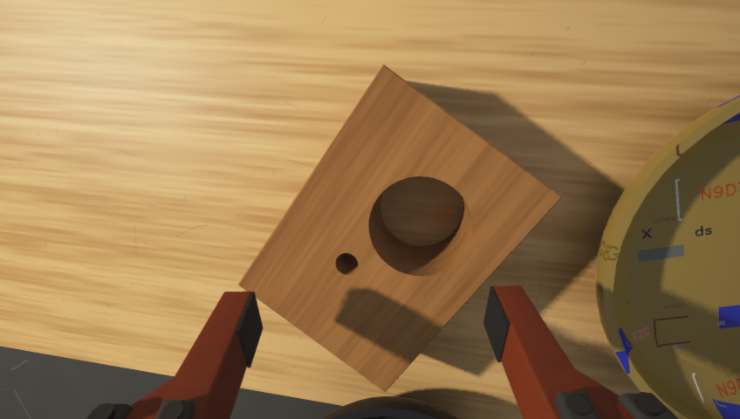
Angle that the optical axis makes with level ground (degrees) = 75 degrees
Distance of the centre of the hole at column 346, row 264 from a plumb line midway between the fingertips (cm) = 1.5 centimeters
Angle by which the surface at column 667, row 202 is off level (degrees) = 0 degrees
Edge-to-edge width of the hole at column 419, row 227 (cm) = 3.7 centimeters
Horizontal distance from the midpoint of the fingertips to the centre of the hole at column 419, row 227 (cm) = 2.6 centimeters
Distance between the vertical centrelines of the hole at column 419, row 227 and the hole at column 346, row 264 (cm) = 3.1 centimeters
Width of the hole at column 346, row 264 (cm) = 0.9 centimeters
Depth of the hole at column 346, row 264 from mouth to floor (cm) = 1.5 centimeters
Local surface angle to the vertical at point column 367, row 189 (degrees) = 90 degrees
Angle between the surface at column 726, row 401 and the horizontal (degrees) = 42 degrees
